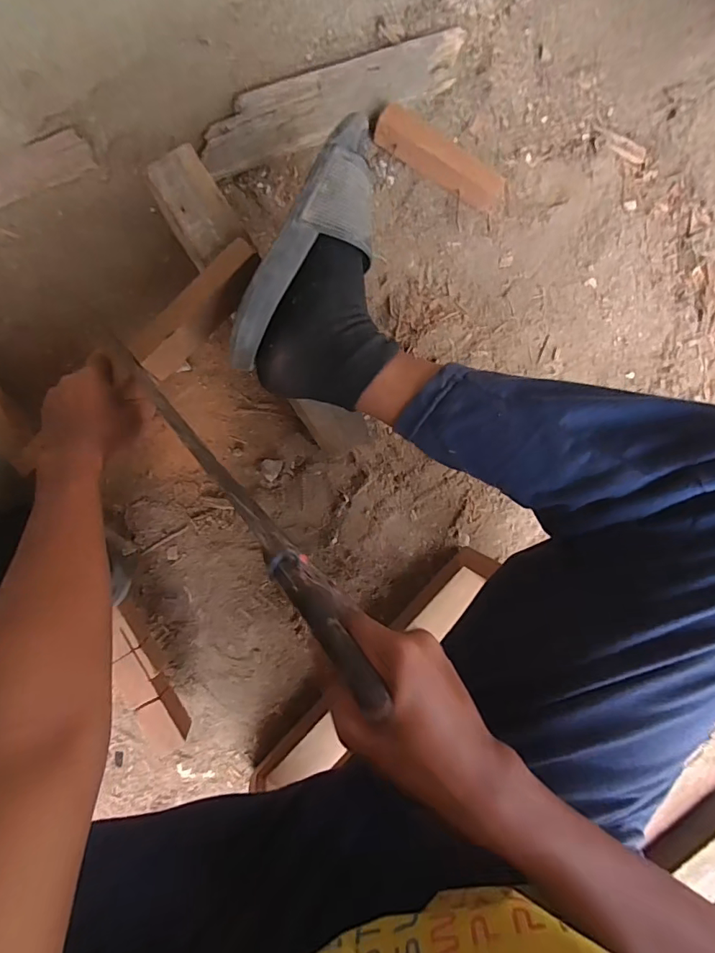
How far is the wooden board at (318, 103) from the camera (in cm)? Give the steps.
Opposite edges: (203, 145), (457, 56)
Real size ≈ 33.6 cm
Size in pixels = sqrt((457 - 203)^2 + (145 - 56)^2) = 269 px
Focal length ≈ 470 px
Distance from the camera = focal length * real size / size in pixels = 470 * 33.6 / 269 = 58.7 cm
